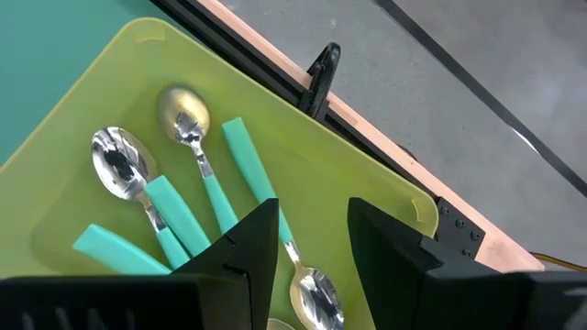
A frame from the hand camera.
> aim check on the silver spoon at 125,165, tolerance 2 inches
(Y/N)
N
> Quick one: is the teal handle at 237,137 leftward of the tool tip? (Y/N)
Y
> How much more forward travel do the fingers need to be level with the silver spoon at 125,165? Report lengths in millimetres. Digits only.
97
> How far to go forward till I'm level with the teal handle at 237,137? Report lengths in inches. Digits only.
5.2
